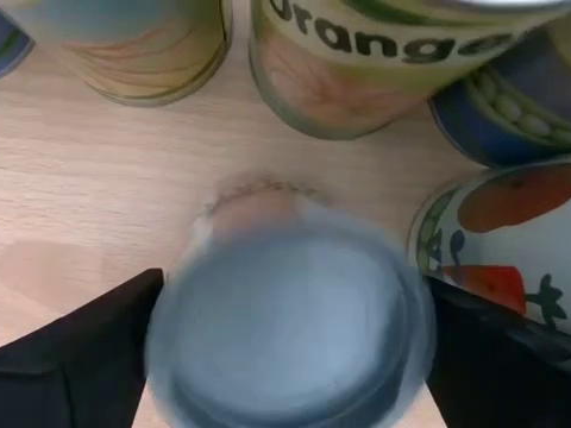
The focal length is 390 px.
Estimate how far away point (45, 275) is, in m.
0.151
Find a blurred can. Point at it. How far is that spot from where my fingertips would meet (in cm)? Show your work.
Where the fingertips would meet: pixel (285, 281), depth ≈ 10.9 cm
Blurred can: pixel (289, 321), depth ≈ 8.8 cm
Ahead = object depth - fingertip depth = 8.8 - 10.9 = -2.1 cm
Right of the fingertips ≈ -0.1 cm
Down from the fingertips ≈ 0.6 cm
Straight-line distance = √(ahead² + right² + down²) = √((-2.1)² + (-0.1)² + 0.6²) = 2.2 cm
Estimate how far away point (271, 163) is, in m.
0.149
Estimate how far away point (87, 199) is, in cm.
15.0
